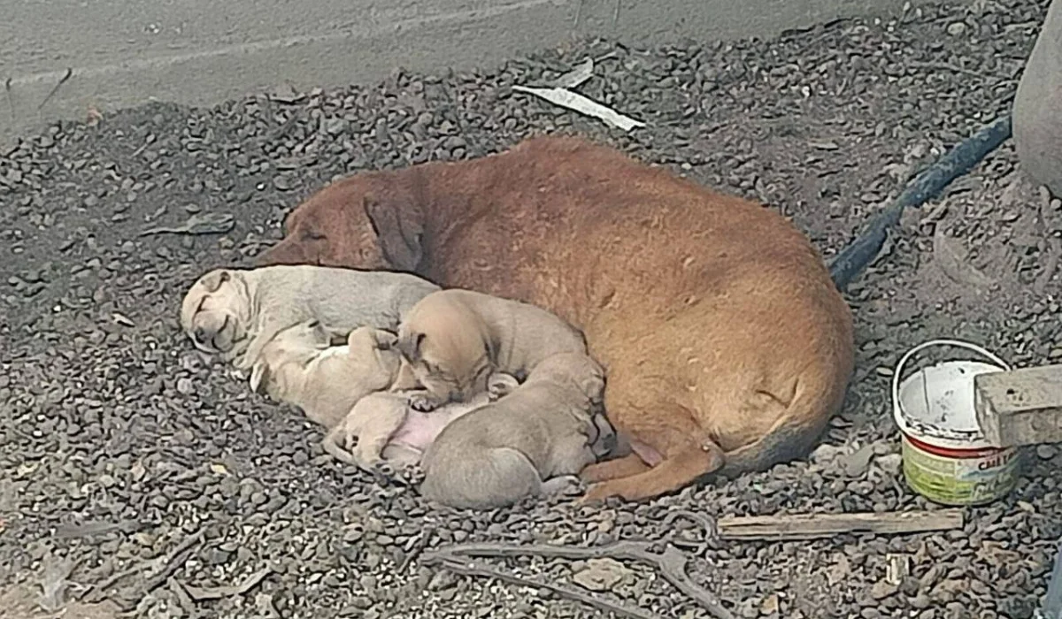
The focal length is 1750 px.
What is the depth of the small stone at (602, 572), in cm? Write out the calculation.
Opposite edges: (572, 576), (633, 576)
Real span: about 12.9 cm
Apparent span = 633 - 572 = 61 px
Depth = focal length * real span / apparent span = 1750 * 12.9 / 61 = 370.1 cm
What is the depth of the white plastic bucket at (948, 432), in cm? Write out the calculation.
Opposite edges: (955, 339), (955, 505)
Real span: about 35.8 cm
Apparent span = 505 - 339 = 166 px
Depth = focal length * real span / apparent span = 1750 * 35.8 / 166 = 377.4 cm
